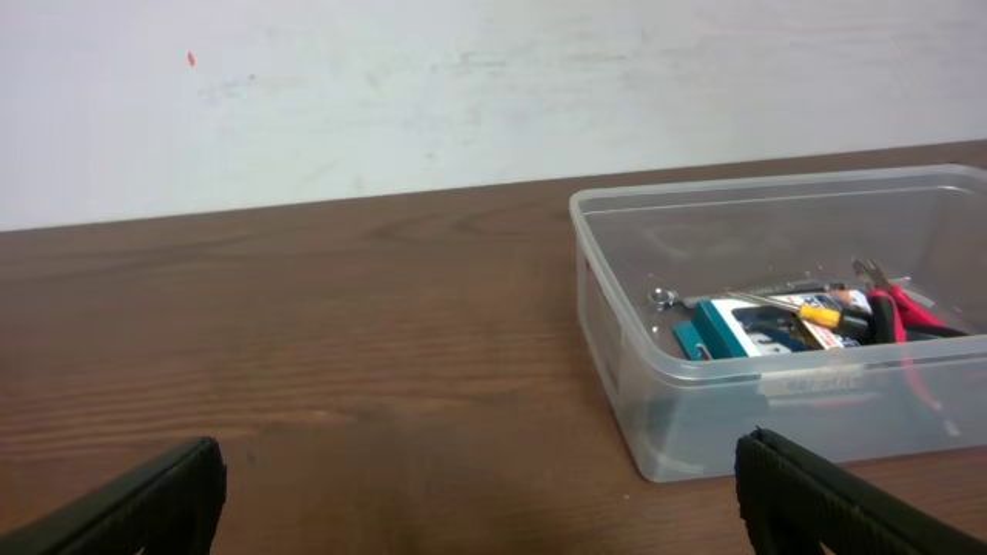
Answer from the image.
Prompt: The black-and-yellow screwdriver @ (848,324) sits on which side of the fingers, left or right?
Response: right

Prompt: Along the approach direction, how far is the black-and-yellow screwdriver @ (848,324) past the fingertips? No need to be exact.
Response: 21cm

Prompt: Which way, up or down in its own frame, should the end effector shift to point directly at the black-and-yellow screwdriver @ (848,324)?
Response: down

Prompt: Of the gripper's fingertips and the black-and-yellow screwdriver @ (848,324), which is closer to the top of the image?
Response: the black-and-yellow screwdriver @ (848,324)

